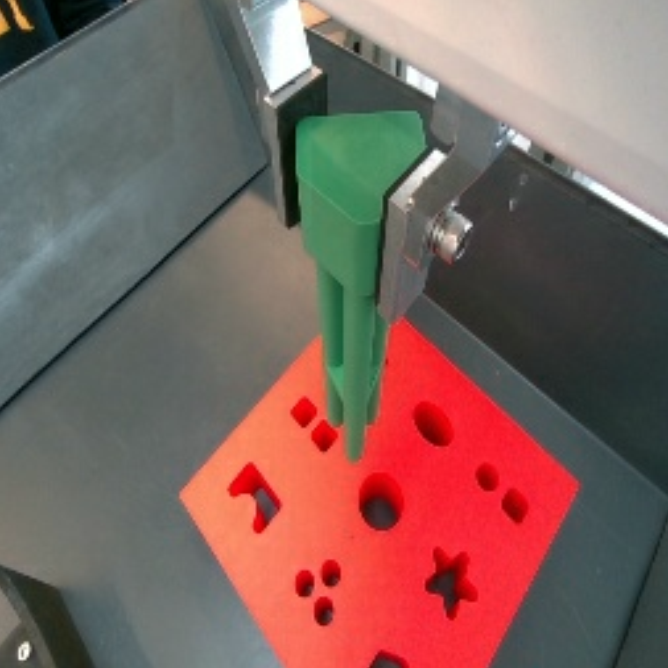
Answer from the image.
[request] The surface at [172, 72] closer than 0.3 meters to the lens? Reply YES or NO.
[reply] NO
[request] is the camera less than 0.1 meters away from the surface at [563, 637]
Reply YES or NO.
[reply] NO
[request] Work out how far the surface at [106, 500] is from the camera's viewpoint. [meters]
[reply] 0.384
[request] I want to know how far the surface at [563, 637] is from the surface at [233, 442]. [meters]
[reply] 0.290
